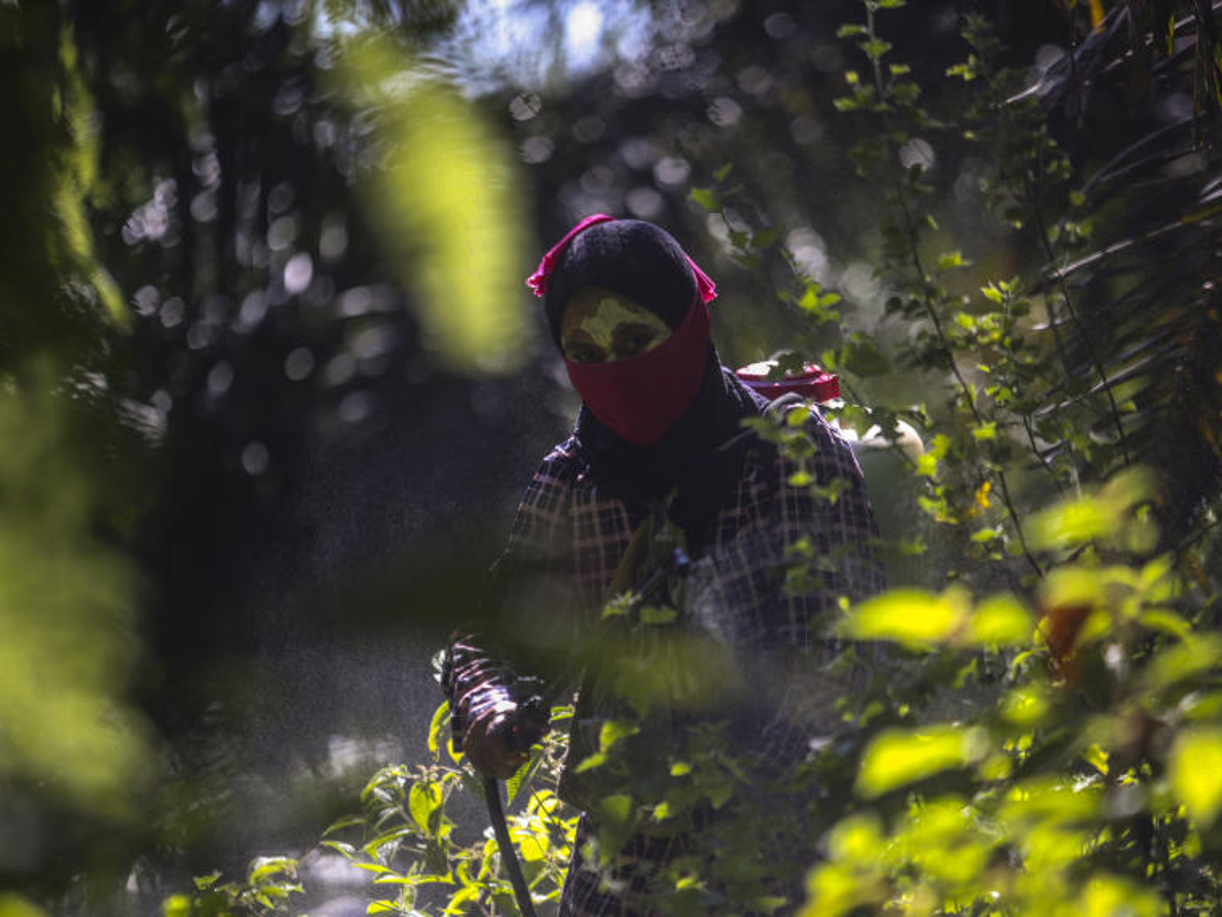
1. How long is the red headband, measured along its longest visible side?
roughly 0.21 metres
